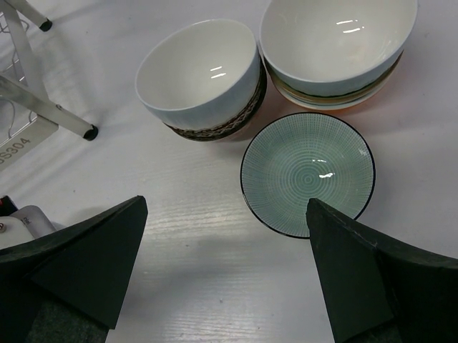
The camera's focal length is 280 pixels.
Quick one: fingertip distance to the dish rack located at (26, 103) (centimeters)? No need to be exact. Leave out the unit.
29
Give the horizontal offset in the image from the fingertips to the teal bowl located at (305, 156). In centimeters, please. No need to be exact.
7 to the right
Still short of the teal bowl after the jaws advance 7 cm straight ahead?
Yes.
